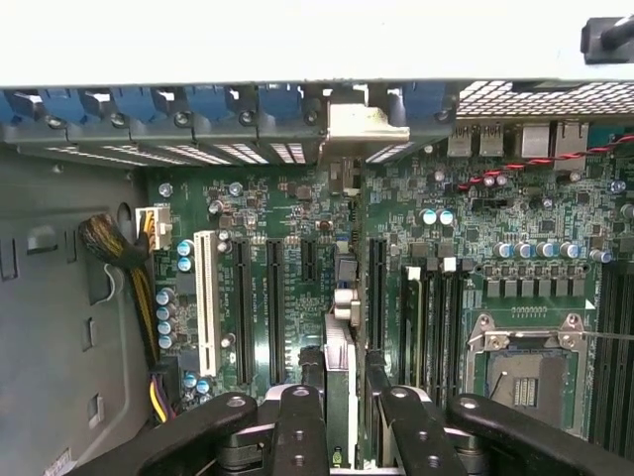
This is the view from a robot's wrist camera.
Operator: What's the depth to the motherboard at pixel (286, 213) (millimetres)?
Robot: 233 mm.
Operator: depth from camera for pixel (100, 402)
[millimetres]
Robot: 188 mm.
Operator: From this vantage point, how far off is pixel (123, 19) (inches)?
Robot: 3.1 in.
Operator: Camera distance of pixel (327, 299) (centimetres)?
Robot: 23.8 cm.
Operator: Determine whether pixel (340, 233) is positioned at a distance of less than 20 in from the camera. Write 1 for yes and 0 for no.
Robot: 1
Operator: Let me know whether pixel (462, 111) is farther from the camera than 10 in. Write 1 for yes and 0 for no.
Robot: 0
